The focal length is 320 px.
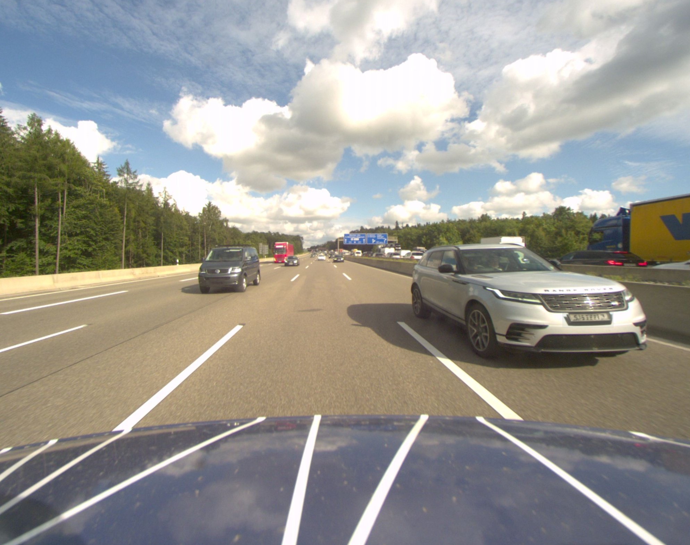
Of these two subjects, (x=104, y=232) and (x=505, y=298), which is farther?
(x=104, y=232)

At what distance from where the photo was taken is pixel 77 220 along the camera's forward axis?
49217mm

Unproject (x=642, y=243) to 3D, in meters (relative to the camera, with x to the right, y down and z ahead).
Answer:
(14.90, -1.51, 17.32)

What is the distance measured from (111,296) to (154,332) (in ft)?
30.3

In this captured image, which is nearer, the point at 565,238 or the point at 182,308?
the point at 182,308

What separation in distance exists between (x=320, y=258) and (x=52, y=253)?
1978 inches

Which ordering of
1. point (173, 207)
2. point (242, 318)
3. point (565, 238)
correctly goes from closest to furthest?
1. point (242, 318)
2. point (565, 238)
3. point (173, 207)

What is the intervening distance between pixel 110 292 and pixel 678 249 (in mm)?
27013

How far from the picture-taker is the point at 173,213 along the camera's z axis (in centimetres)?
7409

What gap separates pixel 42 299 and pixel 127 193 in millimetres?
63365

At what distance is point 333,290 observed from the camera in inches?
564

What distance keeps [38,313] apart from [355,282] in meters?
13.2

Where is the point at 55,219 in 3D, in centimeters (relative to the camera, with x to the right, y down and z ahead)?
(-5028, -918, 5003)

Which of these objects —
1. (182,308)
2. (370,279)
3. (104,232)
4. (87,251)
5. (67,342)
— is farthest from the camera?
(87,251)

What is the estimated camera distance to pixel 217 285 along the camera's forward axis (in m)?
12.4

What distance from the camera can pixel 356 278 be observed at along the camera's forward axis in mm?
20341

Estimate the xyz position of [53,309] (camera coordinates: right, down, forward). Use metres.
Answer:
(-10.14, 1.28, 10.15)

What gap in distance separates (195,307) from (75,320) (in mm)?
3184

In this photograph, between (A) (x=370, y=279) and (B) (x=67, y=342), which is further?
(A) (x=370, y=279)

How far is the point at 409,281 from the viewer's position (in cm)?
803

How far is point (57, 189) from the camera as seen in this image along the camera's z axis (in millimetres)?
45345

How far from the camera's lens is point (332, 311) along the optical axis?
9078mm

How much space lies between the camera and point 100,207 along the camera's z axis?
170 feet
